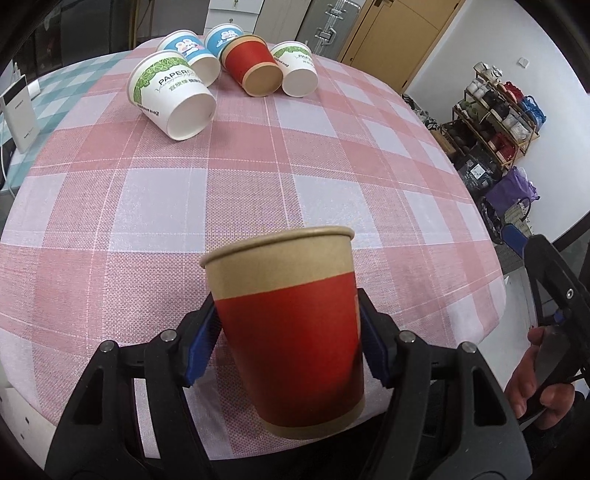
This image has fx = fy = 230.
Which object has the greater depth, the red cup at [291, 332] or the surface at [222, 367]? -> The surface at [222, 367].
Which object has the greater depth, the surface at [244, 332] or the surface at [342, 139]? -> The surface at [342, 139].
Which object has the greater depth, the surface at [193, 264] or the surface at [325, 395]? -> The surface at [193, 264].
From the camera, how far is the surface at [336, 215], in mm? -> 236 mm.
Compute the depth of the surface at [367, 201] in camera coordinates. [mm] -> 265 mm.
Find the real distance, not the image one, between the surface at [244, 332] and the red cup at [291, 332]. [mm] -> 20 mm.
